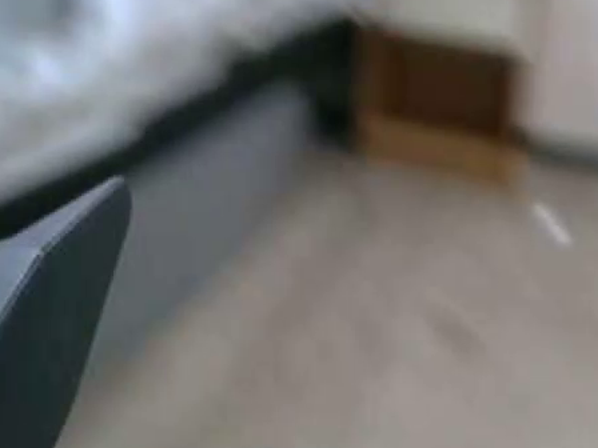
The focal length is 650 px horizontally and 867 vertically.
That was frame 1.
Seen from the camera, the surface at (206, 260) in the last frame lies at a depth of 1094 millimetres.
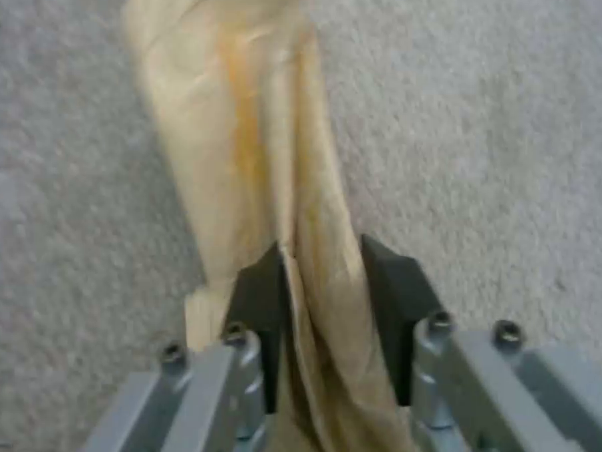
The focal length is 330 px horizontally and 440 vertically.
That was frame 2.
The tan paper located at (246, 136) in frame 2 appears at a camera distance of 137 millimetres.
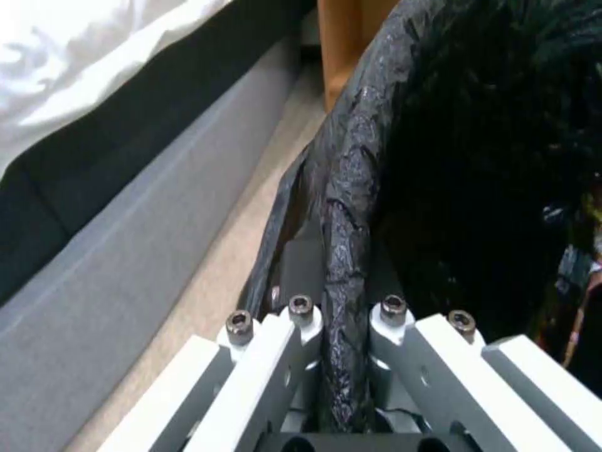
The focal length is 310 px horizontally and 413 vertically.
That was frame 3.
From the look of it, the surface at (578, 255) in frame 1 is 1332 millimetres from the camera.
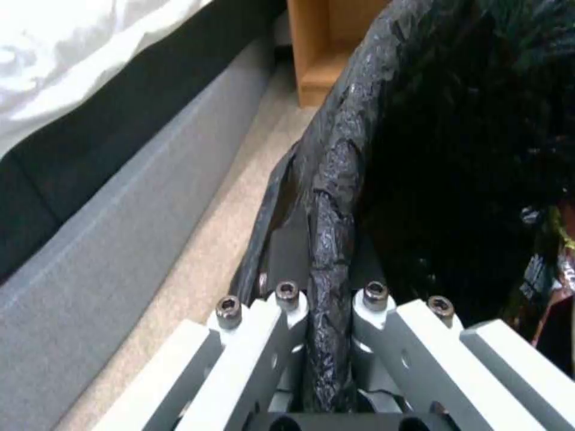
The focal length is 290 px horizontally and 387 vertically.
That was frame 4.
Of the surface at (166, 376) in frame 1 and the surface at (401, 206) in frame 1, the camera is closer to the surface at (166, 376) in frame 1.
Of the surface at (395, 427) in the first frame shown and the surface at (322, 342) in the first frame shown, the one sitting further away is the surface at (322, 342) in the first frame shown.
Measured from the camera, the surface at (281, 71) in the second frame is 143 millimetres away.
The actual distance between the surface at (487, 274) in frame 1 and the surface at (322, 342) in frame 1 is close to 403 millimetres.
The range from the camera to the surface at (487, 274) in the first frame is 1229 millimetres.
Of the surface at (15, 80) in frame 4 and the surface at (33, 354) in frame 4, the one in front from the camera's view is the surface at (15, 80) in frame 4.
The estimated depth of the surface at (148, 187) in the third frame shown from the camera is 504 millimetres.
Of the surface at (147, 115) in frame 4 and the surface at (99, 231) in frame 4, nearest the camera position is the surface at (99, 231) in frame 4.
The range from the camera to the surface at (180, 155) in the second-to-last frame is 556 millimetres.
